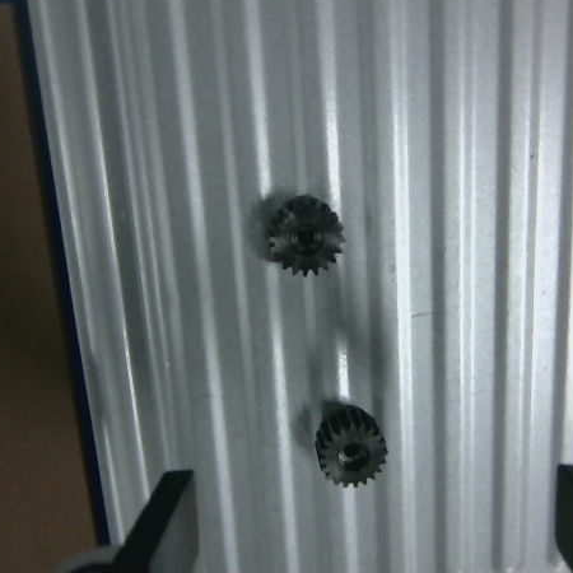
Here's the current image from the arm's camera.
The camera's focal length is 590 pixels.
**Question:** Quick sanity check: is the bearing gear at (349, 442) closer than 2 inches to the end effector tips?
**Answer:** yes

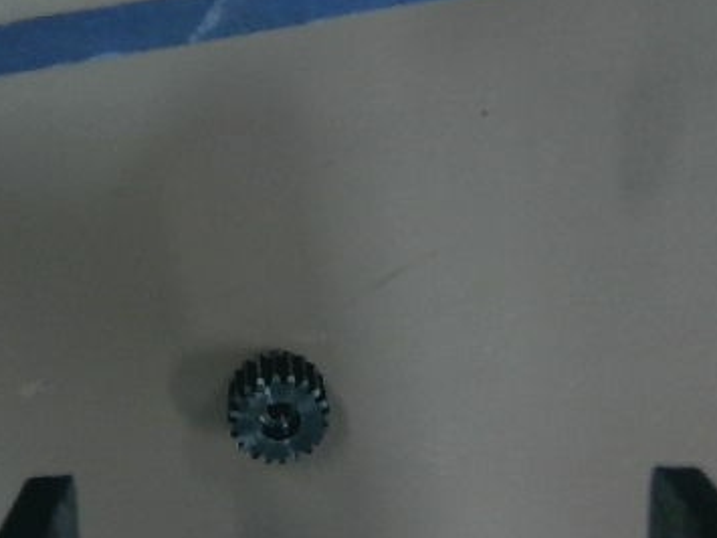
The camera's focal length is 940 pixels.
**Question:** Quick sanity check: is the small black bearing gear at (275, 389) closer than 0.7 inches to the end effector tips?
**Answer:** no

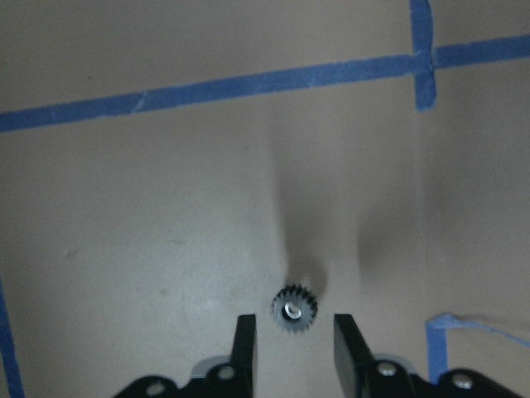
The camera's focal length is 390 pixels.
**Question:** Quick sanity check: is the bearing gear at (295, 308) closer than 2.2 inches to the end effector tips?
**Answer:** yes

